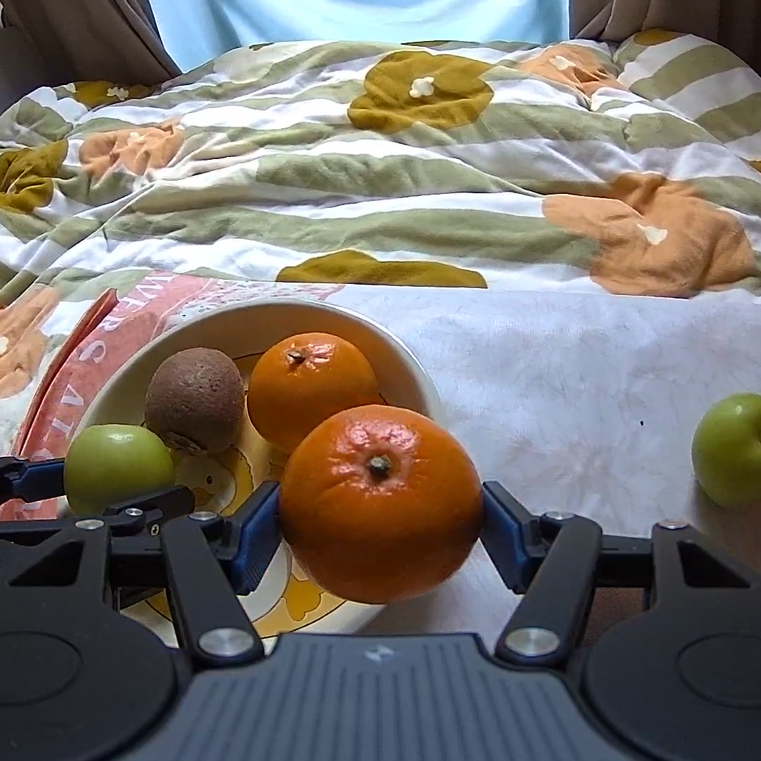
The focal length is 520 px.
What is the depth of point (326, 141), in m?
0.821
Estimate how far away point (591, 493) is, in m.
0.230
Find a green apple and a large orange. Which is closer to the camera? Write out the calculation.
Green apple: pixel (743, 441), depth ≈ 18.3 cm
Large orange: pixel (379, 492), depth ≈ 11.5 cm
Compare the depths: 11.5 < 18.3
Closer to the camera: large orange
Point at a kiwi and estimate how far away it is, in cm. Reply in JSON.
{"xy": [197, 394], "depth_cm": 24.5}
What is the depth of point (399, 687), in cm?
5.0
